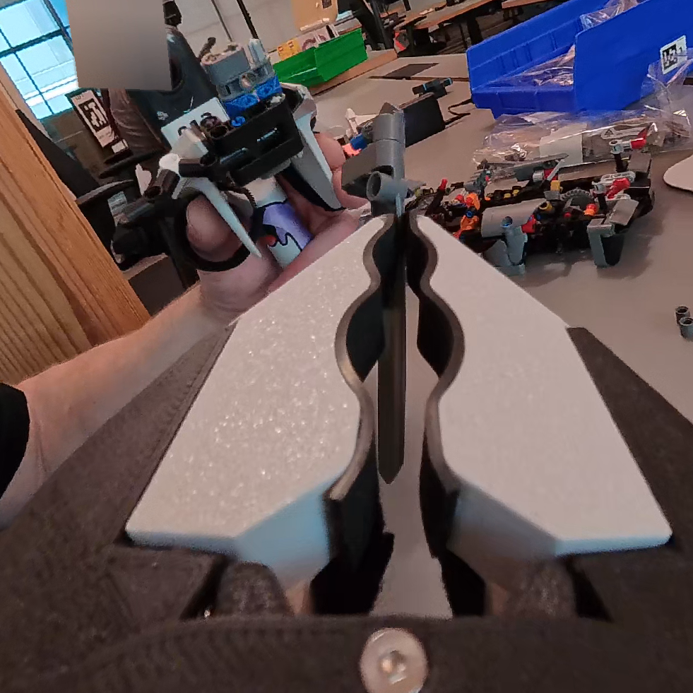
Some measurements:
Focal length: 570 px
Find which of the small grey connector at (383,185) and the spot at (31,193) lies farther from the camera.
The spot at (31,193)

Range to the larger built chassis at (545,211) (mm)? No need to be exact.
Approximately 405 millimetres

How far is it from the small grey connector at (383,185) over to the larger built chassis at (545,211) (mm)? No need to be exact.
Approximately 310 millimetres

